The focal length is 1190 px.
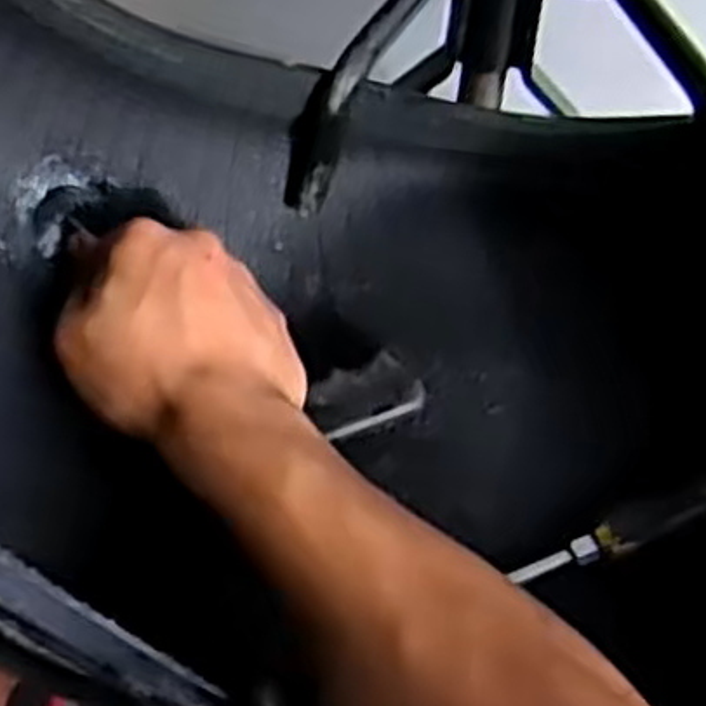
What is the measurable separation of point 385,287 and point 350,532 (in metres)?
0.173

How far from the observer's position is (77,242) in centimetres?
49.0

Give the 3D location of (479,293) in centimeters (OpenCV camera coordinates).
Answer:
(5.5, -2.6, 52.4)

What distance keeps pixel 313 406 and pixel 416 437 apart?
4.9 cm

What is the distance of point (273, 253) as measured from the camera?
0.537 metres

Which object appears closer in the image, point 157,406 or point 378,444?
point 157,406

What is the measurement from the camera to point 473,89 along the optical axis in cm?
64.5

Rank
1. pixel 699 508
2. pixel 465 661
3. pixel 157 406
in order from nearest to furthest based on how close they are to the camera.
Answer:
pixel 465 661 → pixel 157 406 → pixel 699 508

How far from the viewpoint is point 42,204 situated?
49.3cm

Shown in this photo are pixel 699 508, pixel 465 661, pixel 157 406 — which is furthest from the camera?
pixel 699 508

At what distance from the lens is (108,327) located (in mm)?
438

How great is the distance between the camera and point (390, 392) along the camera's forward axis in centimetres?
49.1

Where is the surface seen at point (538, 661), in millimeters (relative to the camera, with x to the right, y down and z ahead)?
(53, 88, 349)

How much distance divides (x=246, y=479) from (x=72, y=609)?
0.238ft

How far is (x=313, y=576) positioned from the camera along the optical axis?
0.377m

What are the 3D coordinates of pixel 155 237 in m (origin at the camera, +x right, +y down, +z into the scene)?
(-0.076, -0.045, 0.455)

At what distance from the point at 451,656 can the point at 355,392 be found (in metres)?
0.159

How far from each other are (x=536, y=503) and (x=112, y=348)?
0.594ft

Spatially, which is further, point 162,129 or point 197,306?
point 162,129

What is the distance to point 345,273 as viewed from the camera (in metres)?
0.535

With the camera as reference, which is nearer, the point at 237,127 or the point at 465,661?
the point at 465,661

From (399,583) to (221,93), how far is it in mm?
214

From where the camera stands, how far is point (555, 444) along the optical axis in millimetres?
496
